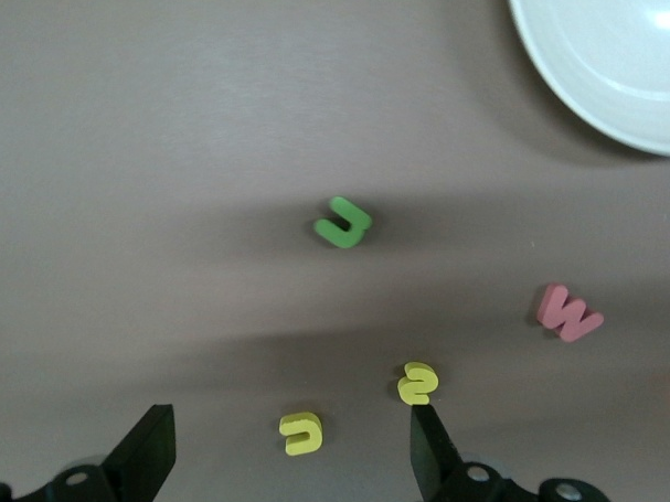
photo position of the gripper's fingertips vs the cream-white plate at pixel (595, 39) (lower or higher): lower
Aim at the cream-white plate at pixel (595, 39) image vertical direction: up
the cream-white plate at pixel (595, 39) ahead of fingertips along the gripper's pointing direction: 57 millimeters
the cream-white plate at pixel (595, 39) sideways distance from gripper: right by 144 millimeters
